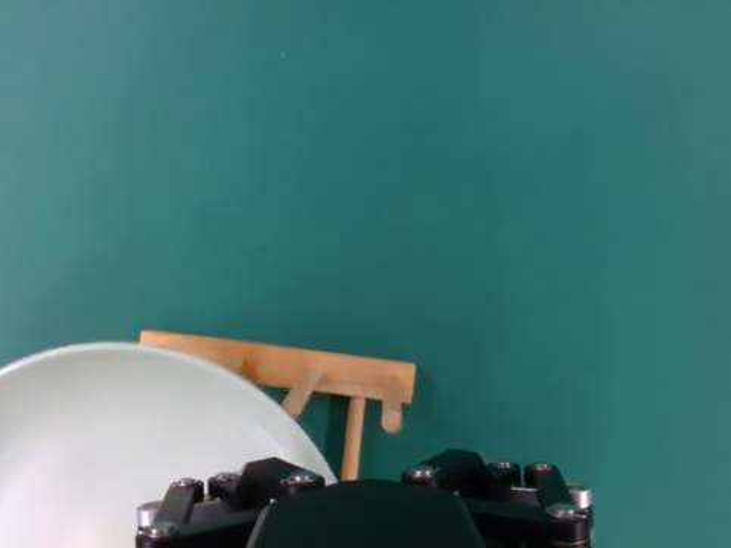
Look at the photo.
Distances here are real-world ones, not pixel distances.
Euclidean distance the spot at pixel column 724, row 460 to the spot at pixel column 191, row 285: 30.9 cm
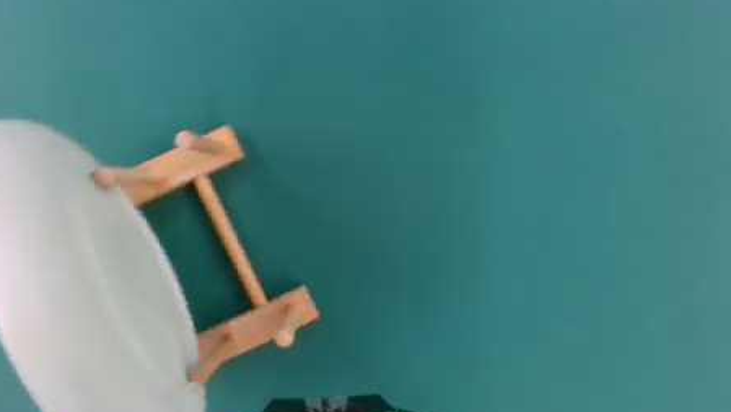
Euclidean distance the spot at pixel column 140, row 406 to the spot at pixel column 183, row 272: 17.1 cm
